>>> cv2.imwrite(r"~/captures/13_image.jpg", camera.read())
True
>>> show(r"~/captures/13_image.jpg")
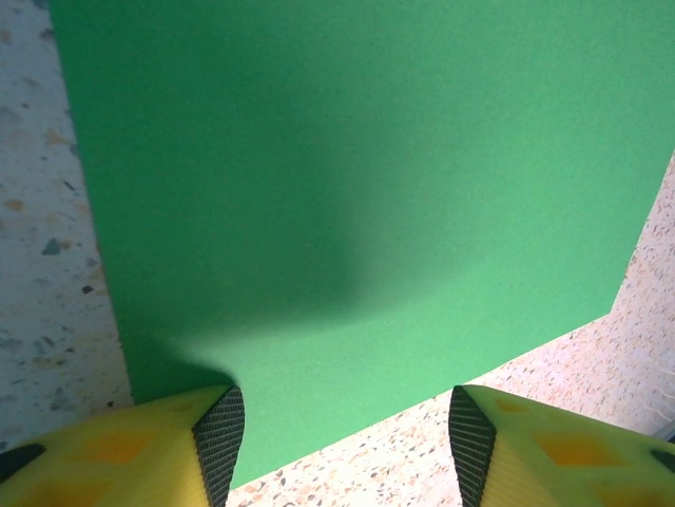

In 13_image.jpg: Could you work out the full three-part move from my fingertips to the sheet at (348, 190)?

Right: 0.1 cm, then up: 4.5 cm, then forward: 1.6 cm

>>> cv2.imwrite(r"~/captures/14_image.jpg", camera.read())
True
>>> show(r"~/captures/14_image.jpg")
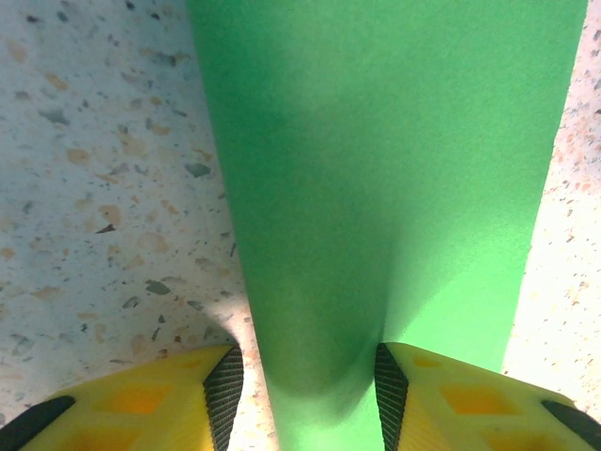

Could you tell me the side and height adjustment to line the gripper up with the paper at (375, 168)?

Right: 1.5 cm, then up: 4.8 cm

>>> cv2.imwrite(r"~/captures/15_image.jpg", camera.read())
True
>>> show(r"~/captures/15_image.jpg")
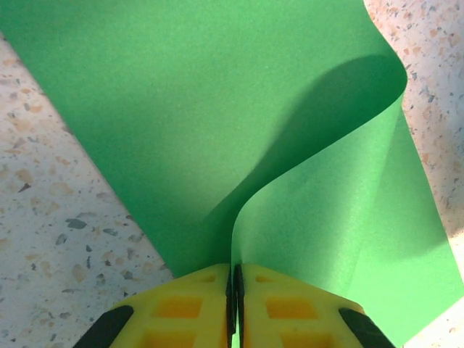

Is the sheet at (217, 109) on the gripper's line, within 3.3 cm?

No

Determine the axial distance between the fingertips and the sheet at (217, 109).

Approximately 1.7 cm

